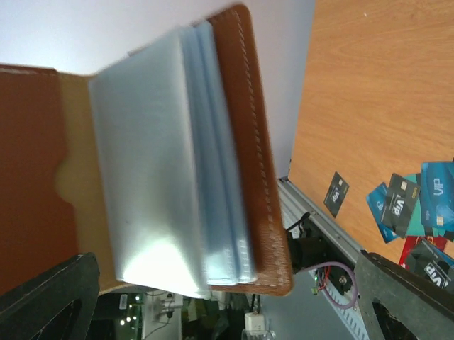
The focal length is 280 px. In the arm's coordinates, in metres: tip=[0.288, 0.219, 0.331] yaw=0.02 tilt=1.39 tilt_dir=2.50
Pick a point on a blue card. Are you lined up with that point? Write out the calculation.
Blue card: at (437, 173)
Going straight down, the gripper lands: right of the picture
Offset right in the picture ≈ -0.183 m
Offset up in the picture ≈ 0.078 m
Picture right, in the arm's axes = (cos(yaw), sin(yaw)) = (cos(0.02), sin(0.02)) = (1.000, 0.020)
Picture up, in the arm's axes = (-sin(yaw), cos(yaw)) = (-0.020, 1.000)
Move = offset right × picture right + offset up × picture up = -0.183 × (1.000, 0.020) + 0.078 × (-0.020, 1.000) = (-0.185, 0.074) m
Target = tip + move = (0.288, 0.219) + (-0.185, 0.074) = (0.103, 0.293) m
Length of the move = √((-0.185)² + 0.074²) = 0.199 m
Lined up (within 0.02 m)? 0.199 ≥ 0.02, so no
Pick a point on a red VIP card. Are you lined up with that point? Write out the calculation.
Red VIP card: at (412, 241)
Going straight down, the gripper lands: right of the picture
Offset right in the picture ≈ -0.239 m
Offset up in the picture ≈ -0.010 m
Picture right, in the arm's axes = (cos(yaw), sin(yaw)) = (cos(0.02), sin(0.02)) = (1.000, 0.020)
Picture up, in the arm's axes = (-sin(yaw), cos(yaw)) = (-0.020, 1.000)
Move = offset right × picture right + offset up × picture up = -0.239 × (1.000, 0.020) + (-0.010) × (-0.020, 1.000) = (-0.239, -0.015) m
Target = tip + move = (0.288, 0.219) + (-0.239, -0.015) = (0.049, 0.204) m
Length of the move = √((-0.239)² + (-0.015)²) = 0.239 m
Lined up (within 0.02 m)? 0.239 ≥ 0.02, so no
